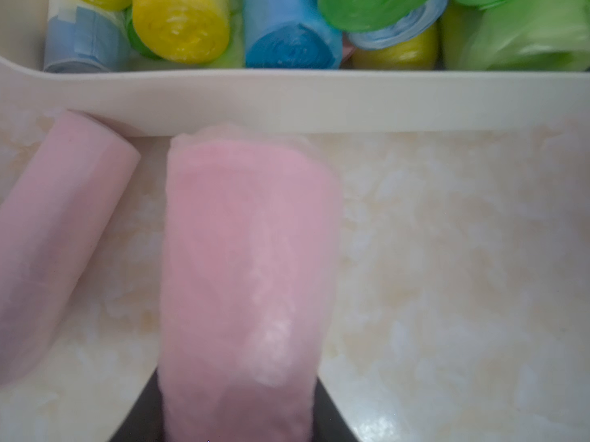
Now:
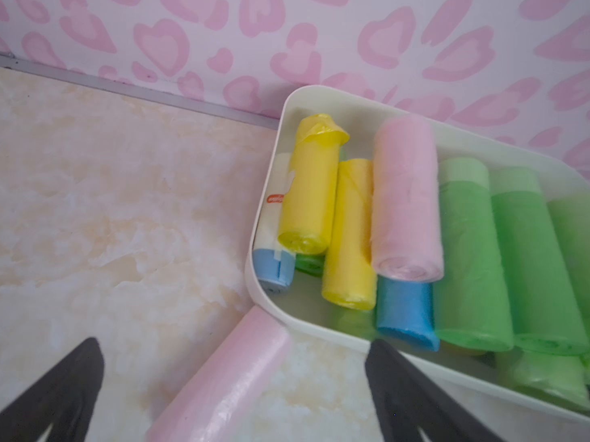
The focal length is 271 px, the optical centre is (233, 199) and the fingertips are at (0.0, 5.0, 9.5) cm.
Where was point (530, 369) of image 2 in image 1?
[495, 33]
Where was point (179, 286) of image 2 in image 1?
out of view
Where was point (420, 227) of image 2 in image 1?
out of view
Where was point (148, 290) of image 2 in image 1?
out of view
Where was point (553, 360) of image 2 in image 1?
out of view
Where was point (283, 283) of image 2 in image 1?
[85, 56]
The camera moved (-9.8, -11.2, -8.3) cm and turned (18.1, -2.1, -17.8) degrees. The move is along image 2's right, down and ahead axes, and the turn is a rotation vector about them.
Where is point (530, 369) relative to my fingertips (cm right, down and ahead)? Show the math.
Match in image 1: (495, 33)
Lens distortion: small, but non-square pixels can throw off triangulation
Depth ≈ 20.6 cm
Right of the camera ≈ 22.7 cm
Down from the camera ≈ 12.1 cm
From the fingertips = (right, down, depth) - fingertips = (22.7, 12.1, 20.6) - (0.0, 5.0, 9.5) = (22.7, 7.1, 11.1) cm
Is that point where the fingertips would close? no
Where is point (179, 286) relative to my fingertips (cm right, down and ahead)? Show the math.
Match in image 1: out of view, so can't triangulate
Depth ≈ 27.8 cm
Right of the camera ≈ -5.6 cm
Down from the camera ≈ 8.4 cm
From the fingertips = (right, down, depth) - fingertips = (-5.6, 8.4, 27.8) - (0.0, 5.0, 9.5) = (-5.6, 3.4, 18.3) cm
Is that point where the fingertips would close? no
